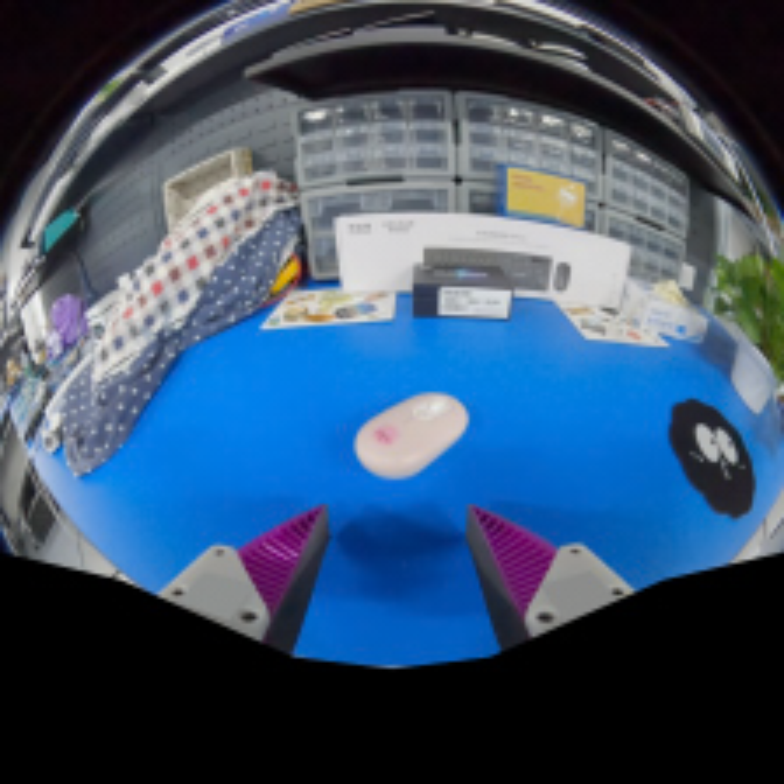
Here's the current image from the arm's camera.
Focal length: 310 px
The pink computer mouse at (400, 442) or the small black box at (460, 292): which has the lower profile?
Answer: the pink computer mouse
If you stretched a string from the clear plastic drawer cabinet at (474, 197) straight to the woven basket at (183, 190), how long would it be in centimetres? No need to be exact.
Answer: approx. 75 centimeters
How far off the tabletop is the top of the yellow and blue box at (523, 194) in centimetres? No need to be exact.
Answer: approx. 22 centimeters
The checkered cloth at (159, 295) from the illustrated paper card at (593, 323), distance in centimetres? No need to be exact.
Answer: approx. 70 centimeters
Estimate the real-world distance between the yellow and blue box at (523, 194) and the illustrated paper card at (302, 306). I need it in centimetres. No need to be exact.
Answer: approx. 42 centimeters
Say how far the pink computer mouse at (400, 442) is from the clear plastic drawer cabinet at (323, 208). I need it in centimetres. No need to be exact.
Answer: approx. 47 centimeters
